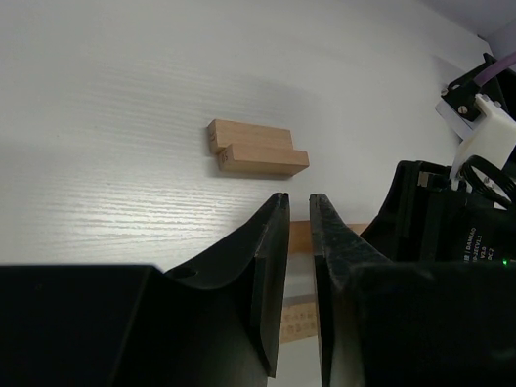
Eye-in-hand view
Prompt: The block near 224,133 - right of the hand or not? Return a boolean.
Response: False

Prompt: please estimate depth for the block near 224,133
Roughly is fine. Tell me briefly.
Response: Looks like 31 centimeters.

